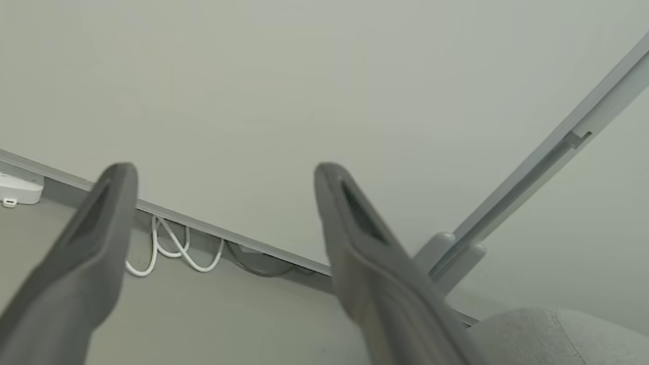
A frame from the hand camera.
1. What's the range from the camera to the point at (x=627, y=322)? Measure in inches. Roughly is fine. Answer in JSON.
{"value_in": 46}
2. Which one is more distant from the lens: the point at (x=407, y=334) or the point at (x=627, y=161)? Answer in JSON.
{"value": "point at (x=627, y=161)"}
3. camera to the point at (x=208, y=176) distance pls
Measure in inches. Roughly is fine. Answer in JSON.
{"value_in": 29}
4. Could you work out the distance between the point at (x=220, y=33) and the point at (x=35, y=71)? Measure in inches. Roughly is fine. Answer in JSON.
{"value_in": 10}
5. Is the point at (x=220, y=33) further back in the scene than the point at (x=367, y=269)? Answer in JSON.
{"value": true}
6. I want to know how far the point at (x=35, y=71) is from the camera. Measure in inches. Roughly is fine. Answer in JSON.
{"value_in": 23}
